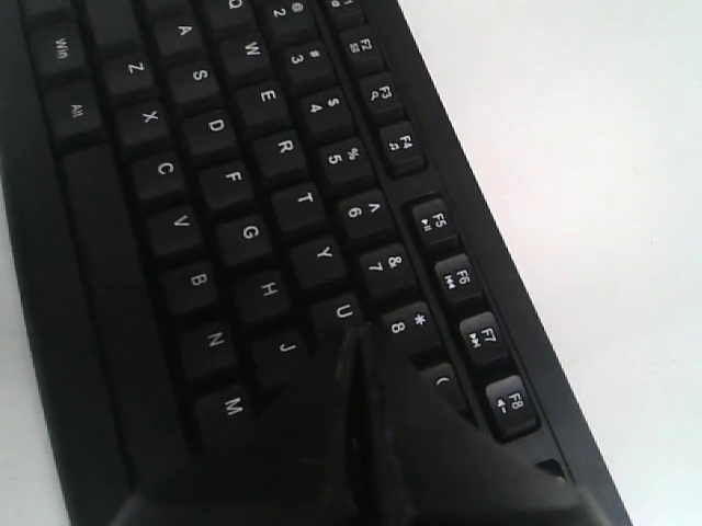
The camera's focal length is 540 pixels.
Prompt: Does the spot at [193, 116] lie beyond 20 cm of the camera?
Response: No.

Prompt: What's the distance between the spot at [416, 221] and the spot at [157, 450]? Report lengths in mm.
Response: Roughly 97 mm.

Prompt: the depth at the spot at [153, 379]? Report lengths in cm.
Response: Roughly 15.2 cm.

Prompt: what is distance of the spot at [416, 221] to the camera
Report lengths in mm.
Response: Roughly 165 mm.

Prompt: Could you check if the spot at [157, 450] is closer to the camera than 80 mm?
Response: No.

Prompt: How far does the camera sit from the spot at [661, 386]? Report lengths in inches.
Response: Roughly 7.0 in.

